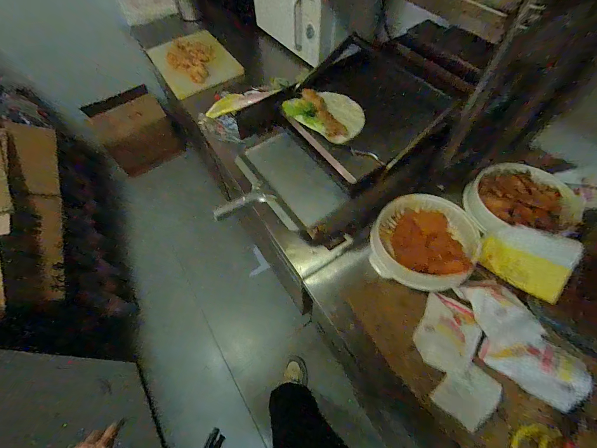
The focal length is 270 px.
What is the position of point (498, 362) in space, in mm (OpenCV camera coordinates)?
(367, 253, 494)

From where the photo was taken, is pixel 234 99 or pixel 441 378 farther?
pixel 234 99

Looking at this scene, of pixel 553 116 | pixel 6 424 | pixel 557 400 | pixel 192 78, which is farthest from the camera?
pixel 192 78

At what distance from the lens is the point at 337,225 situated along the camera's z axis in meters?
0.689

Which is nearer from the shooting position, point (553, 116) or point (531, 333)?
point (531, 333)

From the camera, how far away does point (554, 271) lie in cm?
50.4

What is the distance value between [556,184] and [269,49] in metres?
1.153

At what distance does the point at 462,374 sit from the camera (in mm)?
481

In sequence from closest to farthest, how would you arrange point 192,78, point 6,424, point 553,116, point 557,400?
point 557,400, point 6,424, point 553,116, point 192,78

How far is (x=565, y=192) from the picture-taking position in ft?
1.997

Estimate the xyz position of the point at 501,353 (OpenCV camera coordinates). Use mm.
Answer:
(373, 238, 495)

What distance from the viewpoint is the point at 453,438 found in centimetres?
46.1

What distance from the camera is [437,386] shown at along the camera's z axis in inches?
19.30

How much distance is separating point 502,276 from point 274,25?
118.9cm

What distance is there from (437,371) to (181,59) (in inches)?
54.00

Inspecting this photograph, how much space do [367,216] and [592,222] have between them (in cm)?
57.3

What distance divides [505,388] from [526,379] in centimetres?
3.9

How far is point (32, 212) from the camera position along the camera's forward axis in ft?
3.070

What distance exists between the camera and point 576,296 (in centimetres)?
64.8

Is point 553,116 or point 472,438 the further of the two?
point 553,116

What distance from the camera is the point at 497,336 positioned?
0.497 m

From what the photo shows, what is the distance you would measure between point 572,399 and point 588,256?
16.94 inches

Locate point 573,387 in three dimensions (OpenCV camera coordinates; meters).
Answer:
(0.439, 0.261, 0.431)
